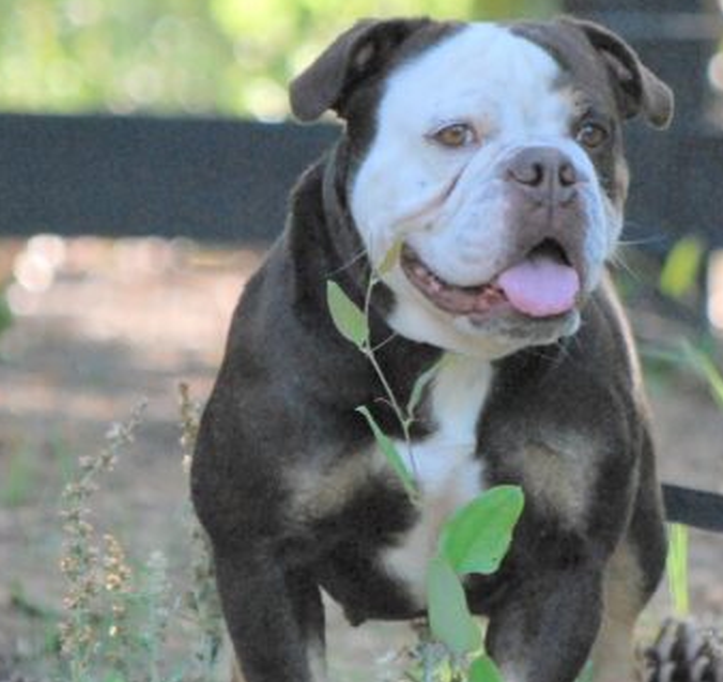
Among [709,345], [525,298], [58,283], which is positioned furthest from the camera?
[58,283]

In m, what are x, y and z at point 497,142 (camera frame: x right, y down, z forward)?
(0.16, -0.23, 6.08)

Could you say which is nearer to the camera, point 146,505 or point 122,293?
point 146,505

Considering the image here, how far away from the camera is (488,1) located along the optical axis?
66.2ft

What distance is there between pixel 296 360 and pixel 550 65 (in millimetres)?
479

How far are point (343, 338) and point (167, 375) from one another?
7588 millimetres

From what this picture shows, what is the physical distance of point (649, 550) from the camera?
7.03 meters

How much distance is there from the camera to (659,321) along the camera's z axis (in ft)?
42.7

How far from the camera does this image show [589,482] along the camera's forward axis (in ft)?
20.2

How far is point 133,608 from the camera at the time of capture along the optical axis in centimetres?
628

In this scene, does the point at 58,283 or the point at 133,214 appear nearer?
the point at 133,214

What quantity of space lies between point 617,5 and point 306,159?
767 mm

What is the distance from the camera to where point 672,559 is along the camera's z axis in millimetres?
8292

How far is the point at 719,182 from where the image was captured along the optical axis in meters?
11.2

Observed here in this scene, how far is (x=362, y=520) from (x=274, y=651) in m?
0.19

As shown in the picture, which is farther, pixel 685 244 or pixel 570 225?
pixel 685 244

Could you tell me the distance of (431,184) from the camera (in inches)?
238

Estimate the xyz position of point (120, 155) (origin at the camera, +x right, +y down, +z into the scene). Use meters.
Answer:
(-0.51, -0.40, 10.99)

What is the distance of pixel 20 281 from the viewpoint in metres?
16.7

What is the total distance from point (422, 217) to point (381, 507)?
0.36 metres

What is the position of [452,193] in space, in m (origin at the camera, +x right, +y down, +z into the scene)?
(0.11, -0.17, 6.00)

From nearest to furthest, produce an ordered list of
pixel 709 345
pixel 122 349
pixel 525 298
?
pixel 525 298
pixel 709 345
pixel 122 349

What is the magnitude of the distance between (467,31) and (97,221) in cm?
474
